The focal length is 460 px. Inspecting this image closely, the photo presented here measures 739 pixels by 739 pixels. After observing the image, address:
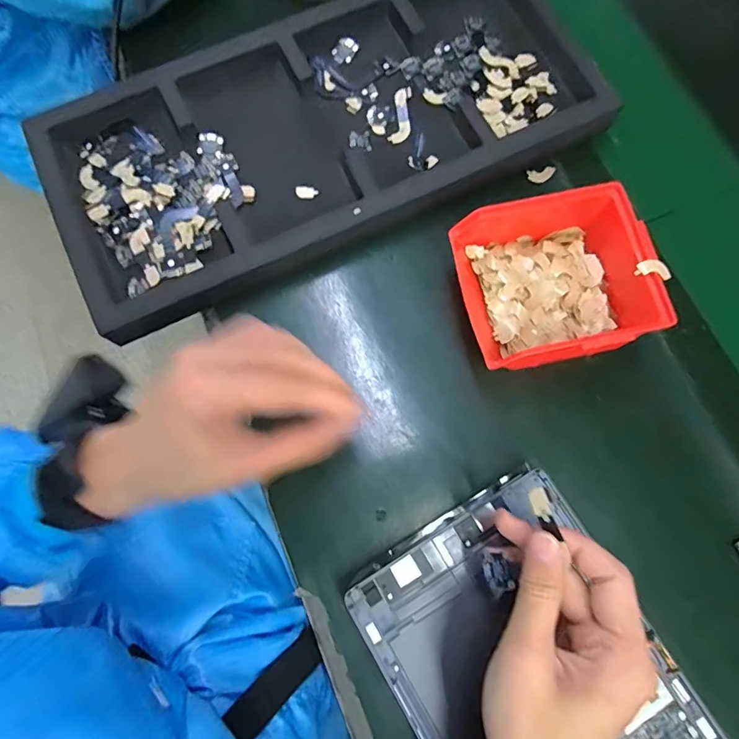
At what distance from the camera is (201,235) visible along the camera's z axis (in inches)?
15.34

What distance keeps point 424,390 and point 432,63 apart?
0.312 m

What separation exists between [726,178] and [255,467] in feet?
1.647

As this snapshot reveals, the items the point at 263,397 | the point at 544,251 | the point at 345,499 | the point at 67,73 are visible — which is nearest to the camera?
the point at 263,397

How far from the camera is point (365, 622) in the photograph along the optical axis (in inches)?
12.19

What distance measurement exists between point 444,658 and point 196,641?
21.3 cm

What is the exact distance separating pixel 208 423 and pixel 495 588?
0.643 ft

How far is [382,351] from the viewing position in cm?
38.4

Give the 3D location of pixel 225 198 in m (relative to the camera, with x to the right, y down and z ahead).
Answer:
(-0.125, -0.148, 0.399)

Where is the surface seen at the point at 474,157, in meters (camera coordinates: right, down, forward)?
(0.089, -0.179, 0.388)

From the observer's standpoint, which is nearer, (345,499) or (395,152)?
(345,499)

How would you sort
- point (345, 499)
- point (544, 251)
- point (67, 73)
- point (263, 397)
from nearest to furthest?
point (263, 397)
point (345, 499)
point (544, 251)
point (67, 73)

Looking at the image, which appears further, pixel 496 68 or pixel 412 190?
pixel 496 68

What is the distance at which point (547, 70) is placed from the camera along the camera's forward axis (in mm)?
434

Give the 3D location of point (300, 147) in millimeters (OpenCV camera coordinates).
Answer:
(-63, -201, 416)

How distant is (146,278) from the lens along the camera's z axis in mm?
378

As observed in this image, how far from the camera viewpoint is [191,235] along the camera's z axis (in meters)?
0.386

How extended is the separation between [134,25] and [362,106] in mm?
243

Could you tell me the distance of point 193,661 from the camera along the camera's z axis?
37.0 centimetres

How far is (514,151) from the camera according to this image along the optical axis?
0.391m

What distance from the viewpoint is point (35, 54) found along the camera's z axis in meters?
0.516

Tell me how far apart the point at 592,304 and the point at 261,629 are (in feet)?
1.324

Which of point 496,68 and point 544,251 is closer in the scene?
point 544,251
